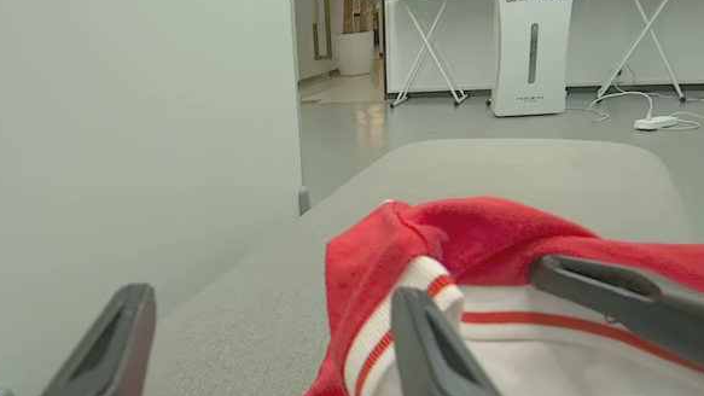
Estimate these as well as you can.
Along the optical axis, the surface at column 563, row 45 lies beyond the surface at column 87, row 280 by 8.0 ft.
Measured point to point, the surface at column 600, row 116 and the surface at column 140, row 255 are 9.4 ft apart.
In this image, the surface at column 659, row 27 is behind the surface at column 140, row 255 by roughly 8.4 ft.
Between the surface at column 600, row 116 and the surface at column 129, row 314, the one more in the foreground is the surface at column 129, row 314.
Seen from the camera, the surface at column 646, row 6 lies at a depth of 11.3 ft.
